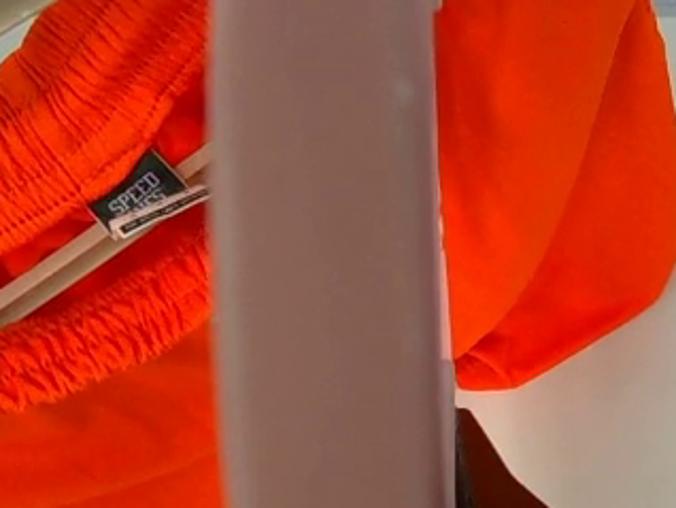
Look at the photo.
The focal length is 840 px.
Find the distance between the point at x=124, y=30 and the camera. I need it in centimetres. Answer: 26.4 centimetres.
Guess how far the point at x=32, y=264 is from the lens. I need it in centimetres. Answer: 28.9 centimetres.
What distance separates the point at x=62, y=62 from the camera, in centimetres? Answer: 26.7 centimetres.
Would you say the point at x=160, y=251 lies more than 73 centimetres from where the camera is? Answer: No.
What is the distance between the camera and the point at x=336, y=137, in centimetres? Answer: 5.1 centimetres.
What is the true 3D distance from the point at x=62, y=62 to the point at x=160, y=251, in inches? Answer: 2.8 inches.
